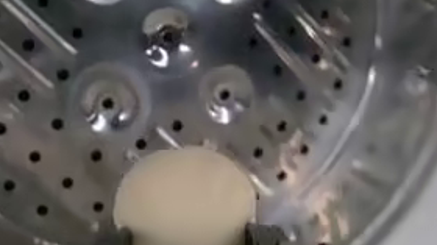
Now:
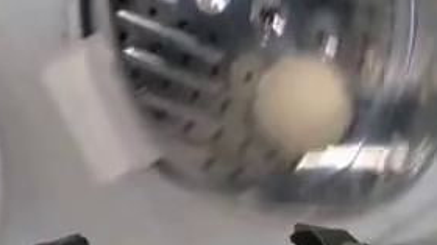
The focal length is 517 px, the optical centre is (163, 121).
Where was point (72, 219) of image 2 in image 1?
out of view
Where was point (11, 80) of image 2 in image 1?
out of view
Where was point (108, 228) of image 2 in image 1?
out of view
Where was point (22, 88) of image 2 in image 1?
out of view
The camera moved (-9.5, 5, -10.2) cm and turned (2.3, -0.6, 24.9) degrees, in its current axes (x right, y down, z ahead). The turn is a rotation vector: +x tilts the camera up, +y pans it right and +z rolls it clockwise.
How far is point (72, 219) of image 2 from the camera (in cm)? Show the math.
In image 1: out of view, so can't triangulate
Depth by eye ≈ 52.1 cm
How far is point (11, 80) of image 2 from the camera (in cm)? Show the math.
In image 1: out of view, so can't triangulate
Depth by eye ≈ 48.9 cm
